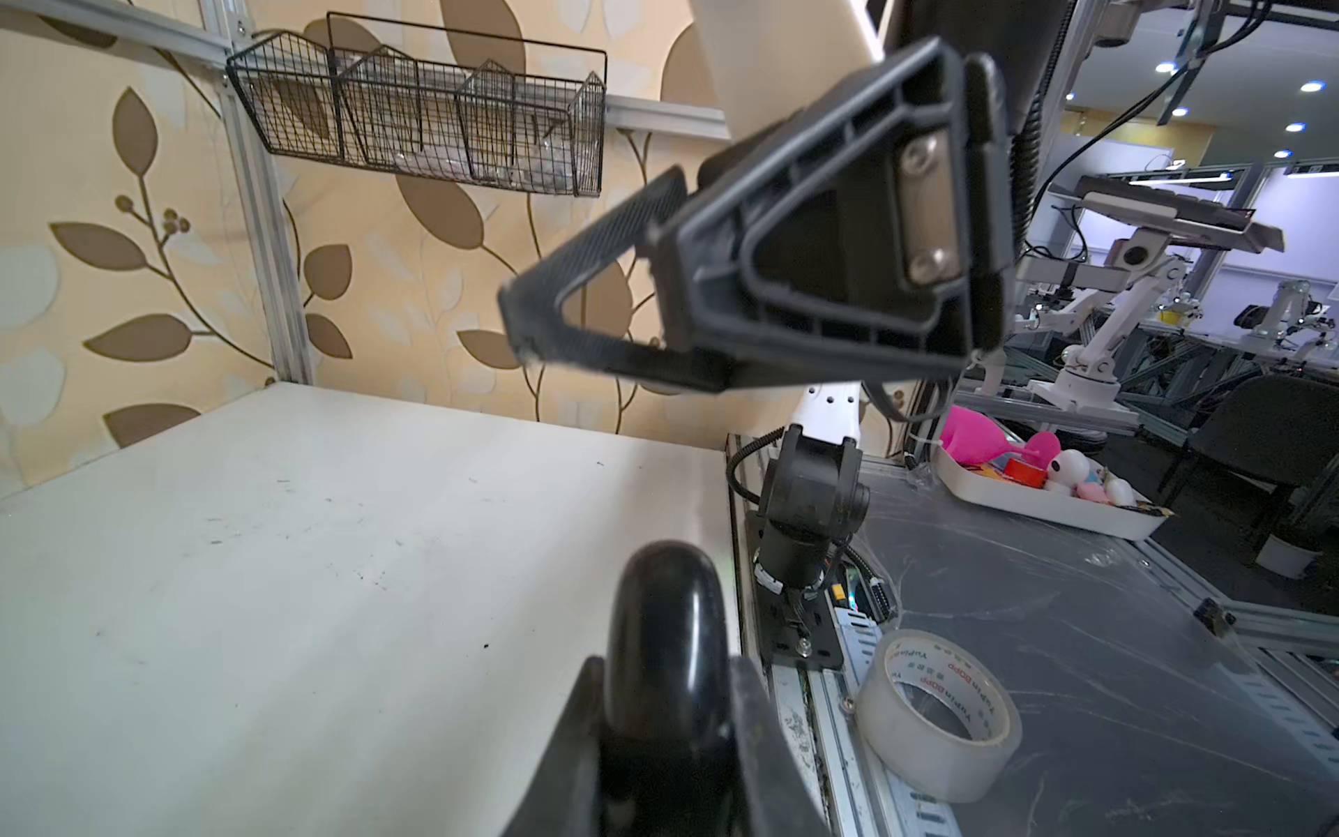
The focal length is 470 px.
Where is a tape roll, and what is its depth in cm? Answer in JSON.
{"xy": [950, 765], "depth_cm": 30.0}
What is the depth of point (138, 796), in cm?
26.2
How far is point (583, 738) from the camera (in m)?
0.07
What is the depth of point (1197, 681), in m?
0.43
